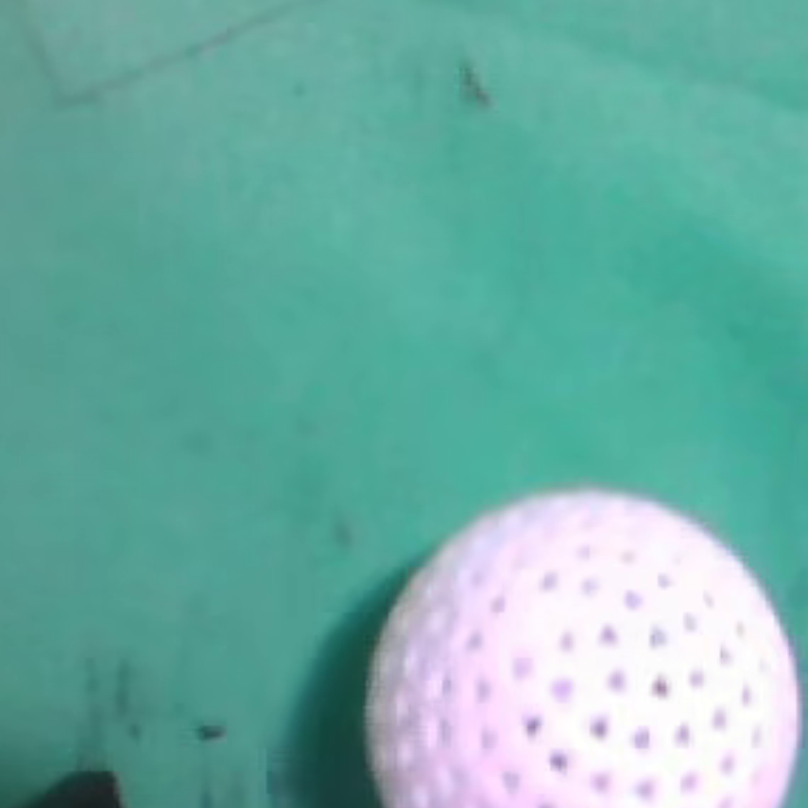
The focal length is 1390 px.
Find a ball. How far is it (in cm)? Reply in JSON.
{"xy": [582, 713], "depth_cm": 11.8}
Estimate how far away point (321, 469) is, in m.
0.15
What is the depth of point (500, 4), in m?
0.15
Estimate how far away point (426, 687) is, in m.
0.12
